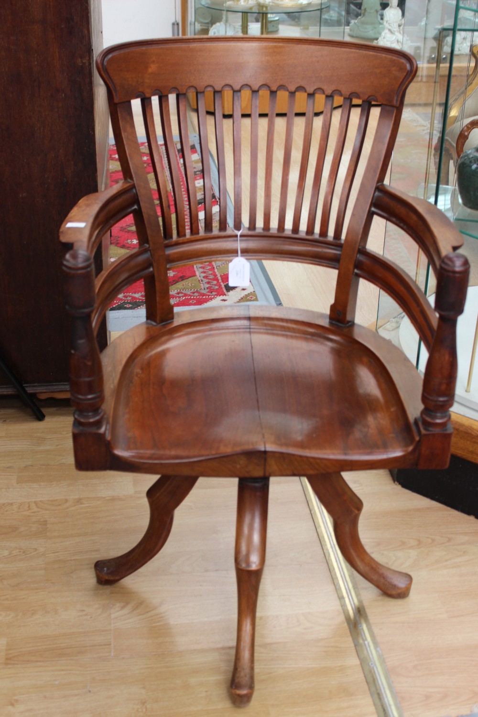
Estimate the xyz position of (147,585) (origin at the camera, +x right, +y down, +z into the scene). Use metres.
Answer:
(-0.18, 0.44, 1.50)

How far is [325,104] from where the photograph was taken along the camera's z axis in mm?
1260

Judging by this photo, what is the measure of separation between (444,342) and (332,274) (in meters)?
1.80

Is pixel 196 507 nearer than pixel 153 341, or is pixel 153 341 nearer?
pixel 153 341

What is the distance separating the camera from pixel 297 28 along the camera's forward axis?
458cm

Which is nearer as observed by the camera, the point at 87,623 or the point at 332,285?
the point at 87,623

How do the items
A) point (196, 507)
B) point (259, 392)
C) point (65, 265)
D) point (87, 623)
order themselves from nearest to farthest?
point (65, 265)
point (259, 392)
point (87, 623)
point (196, 507)

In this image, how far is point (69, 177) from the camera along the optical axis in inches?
66.6

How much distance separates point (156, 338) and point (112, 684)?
0.59 metres

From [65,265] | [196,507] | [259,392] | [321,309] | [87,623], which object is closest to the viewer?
[65,265]

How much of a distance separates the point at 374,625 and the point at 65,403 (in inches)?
39.3

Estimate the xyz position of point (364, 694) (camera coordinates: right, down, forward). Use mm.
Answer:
(212, 564, 1301)

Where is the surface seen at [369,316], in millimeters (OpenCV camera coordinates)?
(403, -130, 2383)

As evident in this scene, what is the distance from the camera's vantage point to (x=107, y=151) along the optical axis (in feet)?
6.98

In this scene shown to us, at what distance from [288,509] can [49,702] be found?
2.10ft

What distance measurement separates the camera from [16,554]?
1562 millimetres

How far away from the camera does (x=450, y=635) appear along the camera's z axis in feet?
4.61

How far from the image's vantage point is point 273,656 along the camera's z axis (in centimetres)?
136

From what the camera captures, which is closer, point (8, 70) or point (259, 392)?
point (259, 392)

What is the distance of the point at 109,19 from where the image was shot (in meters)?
4.96

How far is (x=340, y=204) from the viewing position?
1.29 meters

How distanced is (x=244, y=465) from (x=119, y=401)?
214 millimetres

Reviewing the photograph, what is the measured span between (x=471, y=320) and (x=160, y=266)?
0.96 meters
